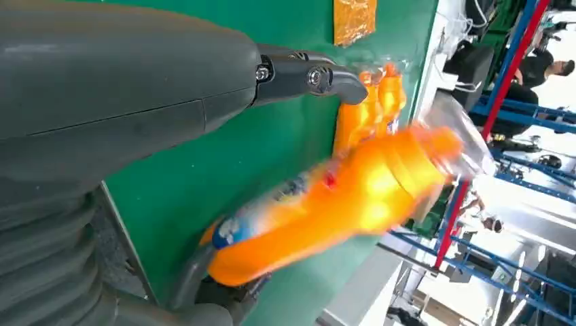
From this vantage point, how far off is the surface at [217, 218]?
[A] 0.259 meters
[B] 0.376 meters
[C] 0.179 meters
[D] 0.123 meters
[B]
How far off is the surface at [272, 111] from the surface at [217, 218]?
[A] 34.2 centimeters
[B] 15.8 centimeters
[B]
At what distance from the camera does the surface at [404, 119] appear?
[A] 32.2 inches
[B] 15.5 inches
[A]
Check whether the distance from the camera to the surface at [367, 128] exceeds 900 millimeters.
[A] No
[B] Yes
[A]
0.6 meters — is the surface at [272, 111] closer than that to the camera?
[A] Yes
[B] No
[A]
